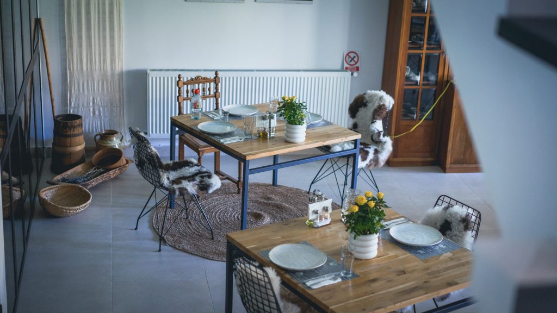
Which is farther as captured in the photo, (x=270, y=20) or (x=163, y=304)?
(x=270, y=20)

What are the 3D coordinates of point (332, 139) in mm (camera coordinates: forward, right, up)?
(4145, 382, 118)

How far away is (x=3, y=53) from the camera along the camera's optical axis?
3182 mm

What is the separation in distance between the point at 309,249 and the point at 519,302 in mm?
2316

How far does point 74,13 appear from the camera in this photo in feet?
17.6

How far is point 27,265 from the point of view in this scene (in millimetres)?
3752

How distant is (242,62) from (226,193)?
1.58m

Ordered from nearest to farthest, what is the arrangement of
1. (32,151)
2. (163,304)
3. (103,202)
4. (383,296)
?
(383,296) → (163,304) → (103,202) → (32,151)

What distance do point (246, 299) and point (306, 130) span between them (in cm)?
206

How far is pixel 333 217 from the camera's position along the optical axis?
120 inches

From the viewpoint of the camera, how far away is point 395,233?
9.27ft

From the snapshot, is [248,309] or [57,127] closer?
[248,309]

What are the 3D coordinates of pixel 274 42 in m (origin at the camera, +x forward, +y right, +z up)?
(5.98, -0.04, 1.18)

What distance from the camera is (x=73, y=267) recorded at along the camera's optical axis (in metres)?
3.78

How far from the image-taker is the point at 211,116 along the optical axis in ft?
14.9

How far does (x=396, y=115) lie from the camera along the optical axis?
5852 millimetres

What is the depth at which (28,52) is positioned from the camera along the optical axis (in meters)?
4.82

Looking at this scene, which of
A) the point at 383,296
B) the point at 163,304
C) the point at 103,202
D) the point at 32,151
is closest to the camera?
the point at 383,296

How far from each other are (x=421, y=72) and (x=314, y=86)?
3.66 ft

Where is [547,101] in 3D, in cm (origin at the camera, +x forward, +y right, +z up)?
(36, 17, 3)

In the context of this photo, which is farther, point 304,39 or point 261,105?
point 304,39

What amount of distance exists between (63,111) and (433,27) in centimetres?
367

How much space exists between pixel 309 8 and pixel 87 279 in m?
3.58
